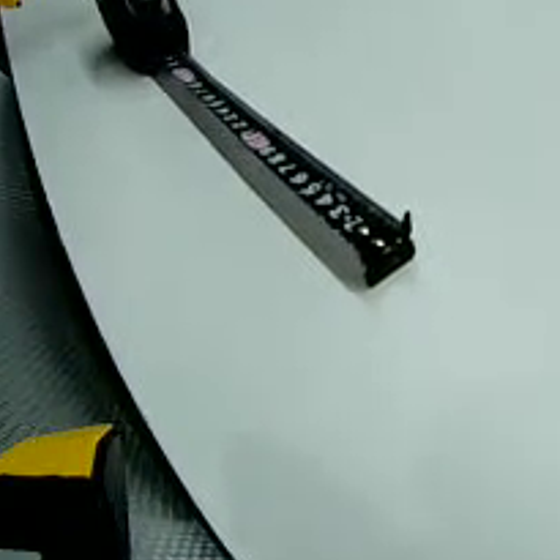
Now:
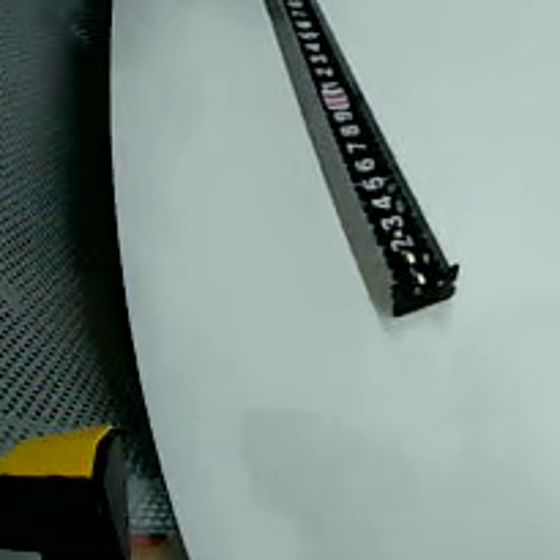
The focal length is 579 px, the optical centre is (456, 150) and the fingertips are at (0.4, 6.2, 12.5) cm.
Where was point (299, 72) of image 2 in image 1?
[215, 131]
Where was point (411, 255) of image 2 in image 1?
[364, 229]
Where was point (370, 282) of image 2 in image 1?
[333, 263]
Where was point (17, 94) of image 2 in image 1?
out of view
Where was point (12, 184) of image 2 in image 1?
out of view
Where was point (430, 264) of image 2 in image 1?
[385, 229]
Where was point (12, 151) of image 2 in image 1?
out of view
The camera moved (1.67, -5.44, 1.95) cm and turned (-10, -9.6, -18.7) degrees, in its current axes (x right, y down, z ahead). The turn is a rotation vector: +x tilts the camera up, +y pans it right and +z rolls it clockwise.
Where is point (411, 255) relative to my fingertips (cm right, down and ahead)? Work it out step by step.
Same point in image 1: (364, 229)
Lens distortion: small
Without the rotation = (364, 229) rotated by (10, 9.6, 18.7) degrees = (457, 111)
Parallax in y = 111 - 255 = -144 px
Pixels from centre = 111 - 150 = -39 px
Depth = (focal length * move down - pixels from centre * move ahead) / parallax = (579 * (-5.44) - (-39) * 1.95) / (-144) = (-3149.76 - (-76.05)) / (-144) = -3073.71 / (-144) = 21.3 cm
Right of the camera = (x - centre x) * depth / focal length = (411 - 456) * 21.3 / 579 = -1.7 cm
Down from the camera = (y - centre y) * depth / focal length = (255 - 150) * 21.3 / 579 = 3.9 cm
From the fingertips = (right, down, depth) - fingertips = (-1.7, 3.9, 21.3) - (0.4, 6.2, 12.5) = (-2.1, -2.3, 8.8) cm
Between the fingers? no
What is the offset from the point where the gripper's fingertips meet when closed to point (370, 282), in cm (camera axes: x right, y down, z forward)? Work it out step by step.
Same point in image 1: (333, 263)
Lens distortion: small
Without the rotation = (333, 263) rotated by (10, 9.6, 18.7) degrees = (419, 133)
Parallax in y = 133 - 282 = -149 px
Pixels from centre = 133 - 150 = -17 px
Depth = (focal length * move down - pixels from centre * move ahead) / parallax = (579 * (-5.44) - (-17) * 1.95) / (-149) = (-3149.76 - (-33.15)) / (-149) = -3116.61 / (-149) = 20.9 cm
Right of the camera ≈ -3.2 cm
Down from the camera ≈ 4.9 cm
From the fingertips = (right, down, depth) - fingertips = (-3.2, 4.9, 20.9) - (0.4, 6.2, 12.5) = (-3.6, -1.3, 8.4) cm
Between the fingers? no
